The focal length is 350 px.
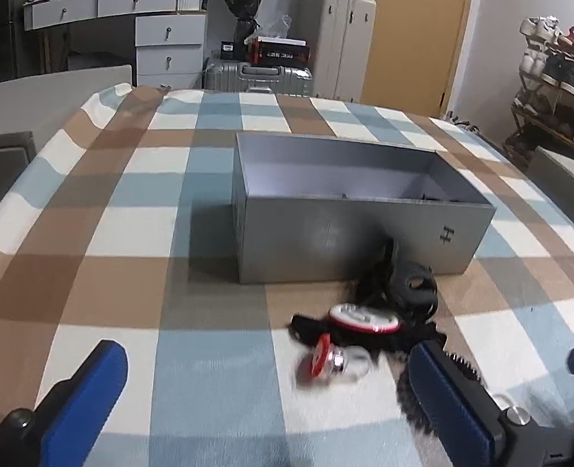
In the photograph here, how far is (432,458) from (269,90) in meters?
1.473

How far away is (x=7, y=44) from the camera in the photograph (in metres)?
1.127

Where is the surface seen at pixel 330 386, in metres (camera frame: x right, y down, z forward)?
(0.023, 0.078, 0.164)

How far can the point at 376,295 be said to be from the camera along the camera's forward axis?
0.199 meters

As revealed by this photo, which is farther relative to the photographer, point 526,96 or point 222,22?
point 222,22

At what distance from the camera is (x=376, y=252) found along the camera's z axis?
0.218 meters

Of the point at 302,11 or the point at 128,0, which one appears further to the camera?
the point at 302,11

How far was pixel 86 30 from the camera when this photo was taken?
1.534 meters

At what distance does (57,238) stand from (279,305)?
175 mm

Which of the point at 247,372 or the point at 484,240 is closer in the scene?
the point at 247,372

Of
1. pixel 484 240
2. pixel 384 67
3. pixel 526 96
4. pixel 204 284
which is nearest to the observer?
pixel 204 284

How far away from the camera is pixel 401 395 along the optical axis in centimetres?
16.3

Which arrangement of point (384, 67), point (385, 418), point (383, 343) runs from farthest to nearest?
point (384, 67), point (383, 343), point (385, 418)

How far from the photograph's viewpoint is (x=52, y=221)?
0.779ft

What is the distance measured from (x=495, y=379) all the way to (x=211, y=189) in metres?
0.268

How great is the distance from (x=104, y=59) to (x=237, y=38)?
2.508ft

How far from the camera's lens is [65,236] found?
226 mm

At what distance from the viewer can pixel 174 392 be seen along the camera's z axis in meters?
0.148

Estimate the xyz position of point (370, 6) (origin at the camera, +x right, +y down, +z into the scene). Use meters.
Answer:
(0.418, -1.104, 1.397)

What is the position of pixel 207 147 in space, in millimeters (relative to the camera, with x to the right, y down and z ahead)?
(-88, -97, 374)

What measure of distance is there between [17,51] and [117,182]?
174.8cm

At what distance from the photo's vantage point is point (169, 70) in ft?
4.906

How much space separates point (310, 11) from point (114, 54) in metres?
1.122
